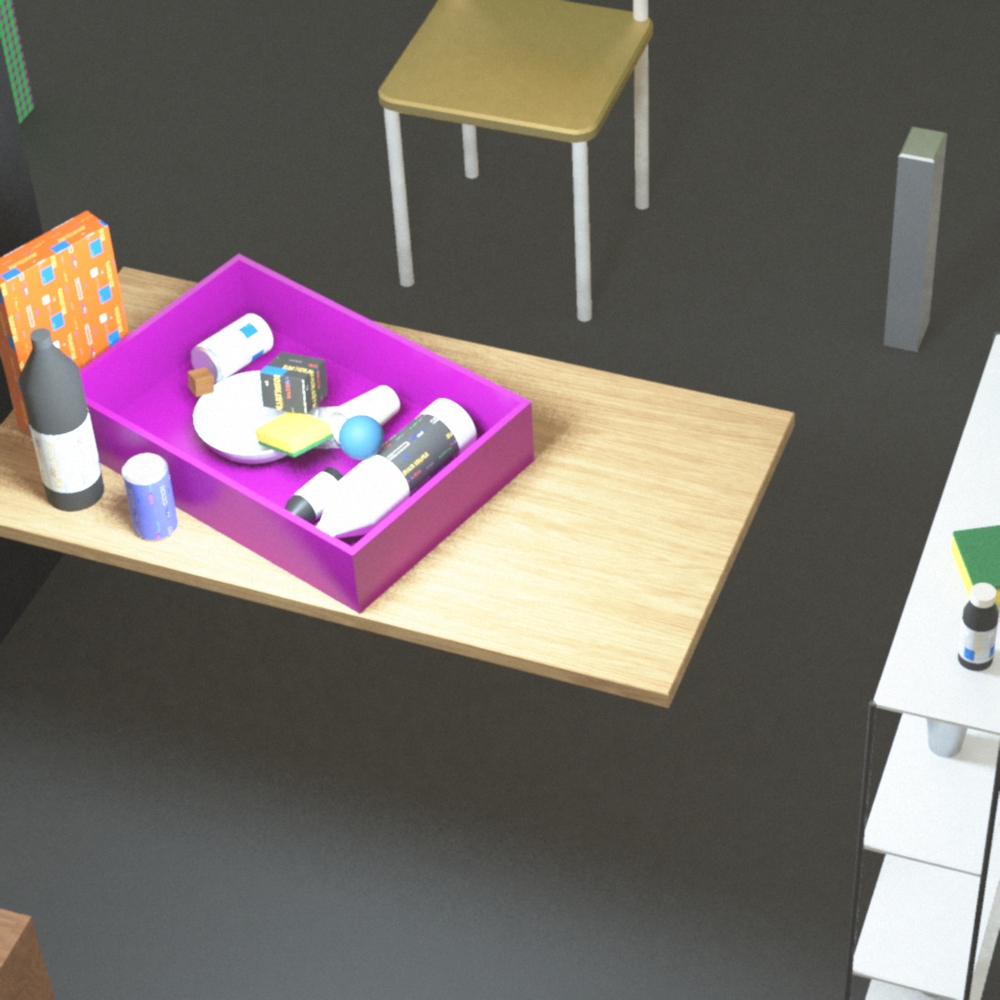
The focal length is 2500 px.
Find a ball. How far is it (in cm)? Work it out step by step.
Location: (361, 436)
Opposite edges: (361, 414), (361, 459)
Span in pixels = 459 − 414 = 45 px
Physical span ≈ 6.6 cm
Depth = focal length × physical span / span in pixels = 2500 × 6.6 / 45 = 366.7 cm
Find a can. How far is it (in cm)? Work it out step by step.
Location: (233, 347)
Opposite edges: (202, 367), (268, 326)
Span in pixels = √((268 − 202)² + (367 − 326)²) = 78 px
Physical span ≈ 12.7 cm
Depth = focal length × physical span / span in pixels = 2500 × 12.7 / 78 = 407.1 cm
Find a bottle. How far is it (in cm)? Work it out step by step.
Location: (60, 426)
Opposite edges: (30, 425), (88, 412)
Span in pixels = √((88 − 30)² + (425 − 412)²) = 59 px
Physical span ≈ 8.7 cm
Depth = focal length × physical span / span in pixels = 2500 × 8.7 / 59 = 368.6 cm
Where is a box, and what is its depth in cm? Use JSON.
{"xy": [60, 298], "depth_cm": 376.2}
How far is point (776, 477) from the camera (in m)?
4.623
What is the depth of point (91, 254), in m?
3.762
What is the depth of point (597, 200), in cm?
525.3
